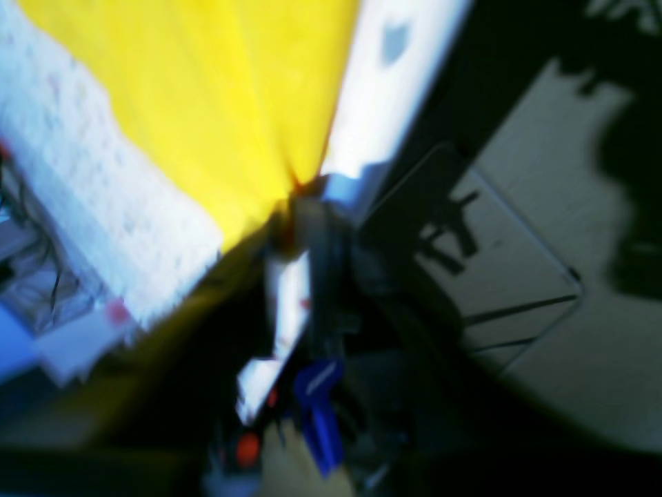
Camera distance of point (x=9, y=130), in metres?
Depth: 0.52 m.
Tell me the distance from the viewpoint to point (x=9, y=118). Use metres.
That's 0.46 m.
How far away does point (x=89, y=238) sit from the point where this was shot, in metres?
I'd estimate 0.52 m.
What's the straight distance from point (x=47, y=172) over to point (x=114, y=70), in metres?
Looks like 0.42 m.
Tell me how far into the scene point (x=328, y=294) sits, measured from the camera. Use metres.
It's roughly 0.10 m from the lens.
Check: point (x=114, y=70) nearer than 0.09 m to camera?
No
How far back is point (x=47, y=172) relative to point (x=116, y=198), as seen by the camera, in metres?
Around 0.19 m deeper.
